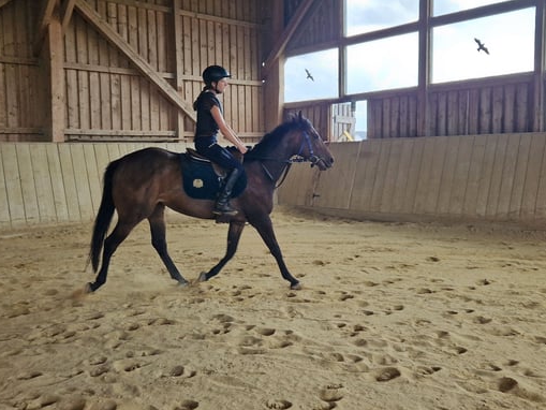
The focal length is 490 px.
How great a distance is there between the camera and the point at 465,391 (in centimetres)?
271

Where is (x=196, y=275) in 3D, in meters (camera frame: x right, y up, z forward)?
(-0.88, -0.81, 5.72)

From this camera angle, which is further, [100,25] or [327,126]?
[327,126]

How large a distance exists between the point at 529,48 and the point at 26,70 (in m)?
10.8

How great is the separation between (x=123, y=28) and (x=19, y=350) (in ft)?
34.1

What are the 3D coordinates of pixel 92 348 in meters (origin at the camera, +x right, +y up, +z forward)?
(-1.25, -0.99, 3.44)

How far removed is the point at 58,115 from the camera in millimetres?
10777

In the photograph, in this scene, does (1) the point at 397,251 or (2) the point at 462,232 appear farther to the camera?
(2) the point at 462,232

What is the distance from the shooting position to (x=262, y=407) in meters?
2.59

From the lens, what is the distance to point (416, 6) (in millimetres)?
11442

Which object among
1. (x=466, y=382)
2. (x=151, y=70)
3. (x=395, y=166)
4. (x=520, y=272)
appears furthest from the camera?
(x=151, y=70)

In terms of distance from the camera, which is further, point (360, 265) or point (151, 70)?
point (151, 70)

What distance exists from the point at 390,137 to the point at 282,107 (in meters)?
3.77

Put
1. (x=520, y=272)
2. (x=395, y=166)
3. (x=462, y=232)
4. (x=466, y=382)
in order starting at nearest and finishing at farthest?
1. (x=466, y=382)
2. (x=520, y=272)
3. (x=462, y=232)
4. (x=395, y=166)

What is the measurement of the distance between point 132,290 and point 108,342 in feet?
4.96

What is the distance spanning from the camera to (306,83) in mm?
14224

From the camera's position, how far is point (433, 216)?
29.6ft

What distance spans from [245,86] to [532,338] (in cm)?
1212

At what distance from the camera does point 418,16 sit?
37.2 feet

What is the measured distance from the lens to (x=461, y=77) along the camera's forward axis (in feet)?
35.6

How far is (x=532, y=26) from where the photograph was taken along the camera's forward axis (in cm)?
964

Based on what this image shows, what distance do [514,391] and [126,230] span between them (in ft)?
12.2

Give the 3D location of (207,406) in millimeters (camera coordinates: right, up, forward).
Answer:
(-342, -1052, 2602)
